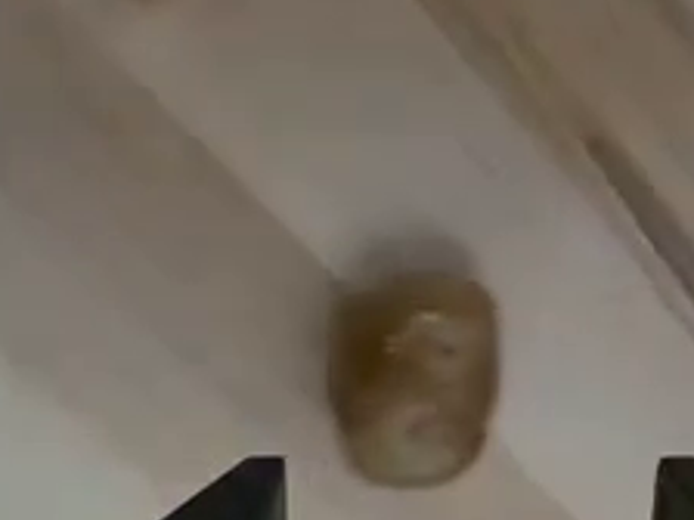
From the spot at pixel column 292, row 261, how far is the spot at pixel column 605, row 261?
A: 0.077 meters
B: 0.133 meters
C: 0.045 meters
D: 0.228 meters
C

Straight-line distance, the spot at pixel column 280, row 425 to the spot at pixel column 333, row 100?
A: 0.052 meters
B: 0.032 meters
A

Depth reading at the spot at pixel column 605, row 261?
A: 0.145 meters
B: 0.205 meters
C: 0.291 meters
A

